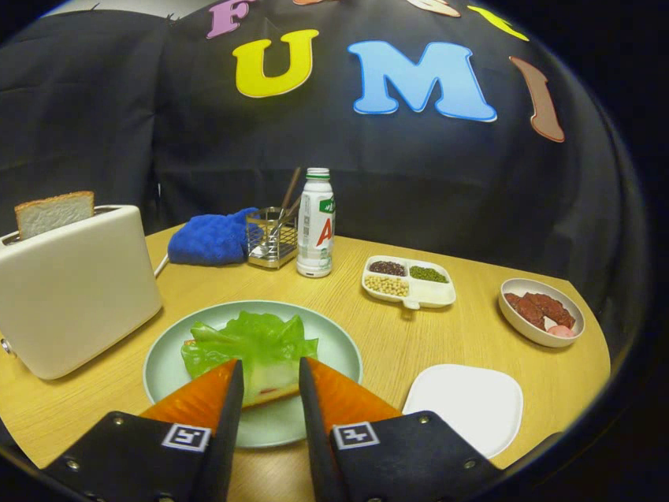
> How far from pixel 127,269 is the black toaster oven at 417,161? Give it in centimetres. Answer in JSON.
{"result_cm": null}
> Locate the pale green round plate with one point. Answer in JSON.
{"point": [341, 345]}
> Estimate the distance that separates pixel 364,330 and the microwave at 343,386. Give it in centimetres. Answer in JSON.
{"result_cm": null}
> What's the distance from my viewpoint to the small square black-and-white marker at 186,436? Give it in centimetres. Answer in JSON.
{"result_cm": 4.9}
